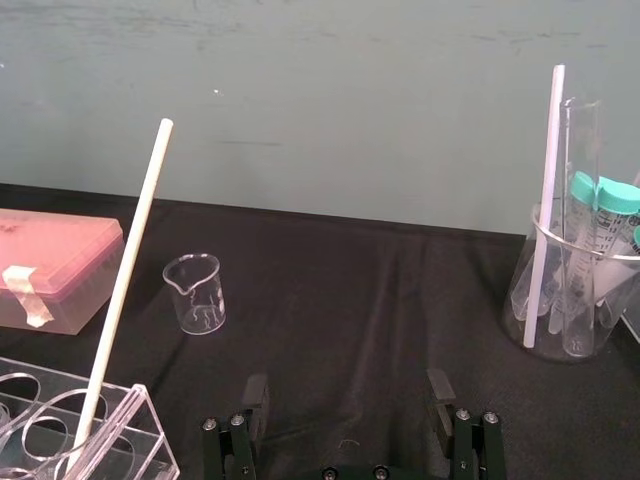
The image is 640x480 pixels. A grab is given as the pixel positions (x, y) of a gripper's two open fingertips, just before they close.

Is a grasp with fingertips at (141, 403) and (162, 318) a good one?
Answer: No

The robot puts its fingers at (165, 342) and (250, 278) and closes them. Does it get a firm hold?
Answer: Yes

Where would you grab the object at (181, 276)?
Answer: [[157, 311], [239, 290]]

